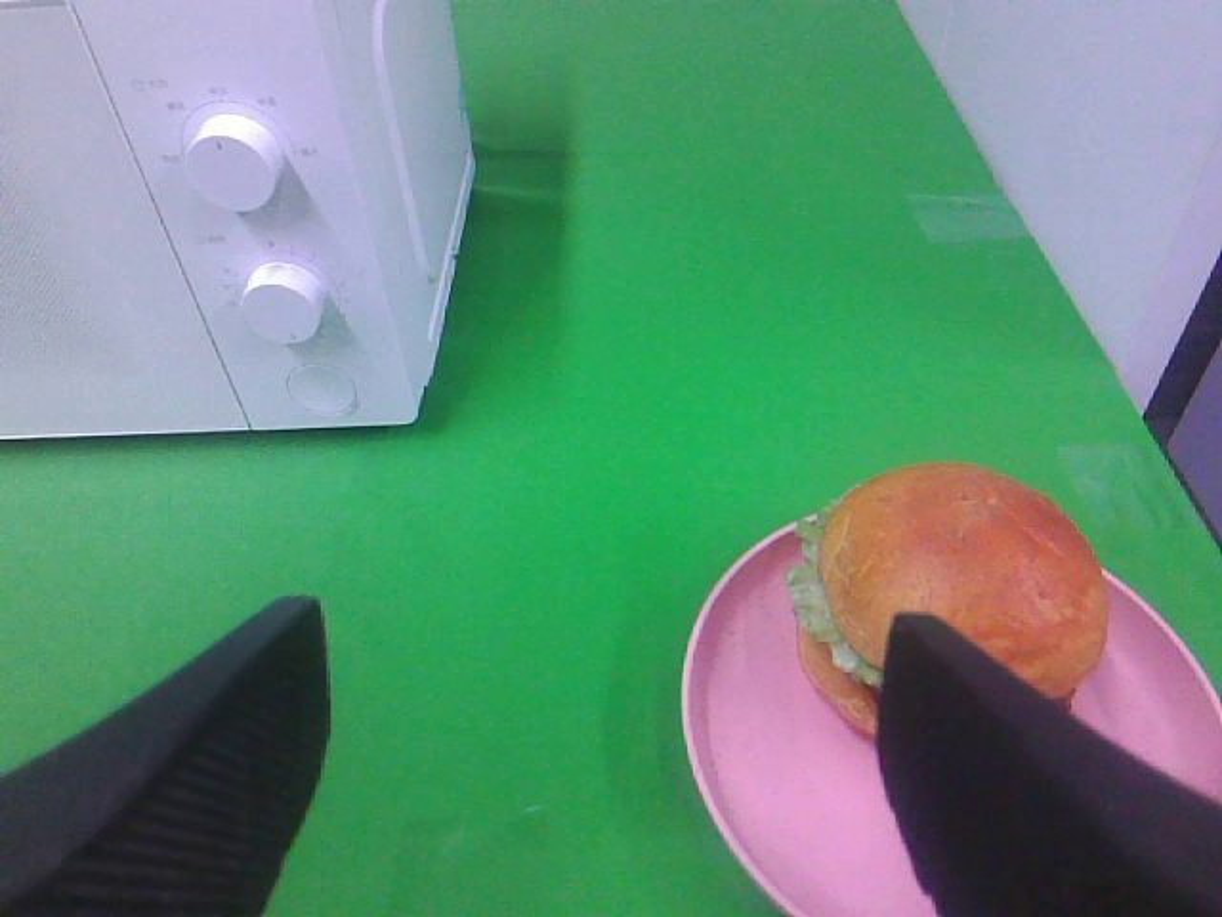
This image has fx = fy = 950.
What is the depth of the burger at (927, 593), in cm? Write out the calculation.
Actual size ≈ 10.9 cm
Edge pixels: (795, 618), (1099, 562)
Size in pixels = √((1099 - 795)² + (618 - 562)²) = 309 px
Distance = focal length × actual size / size in pixels = 950 × 10.9 / 309 = 33.5 cm
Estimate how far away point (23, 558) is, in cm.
47.9
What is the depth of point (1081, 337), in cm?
56.8
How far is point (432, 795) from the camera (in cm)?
38.4
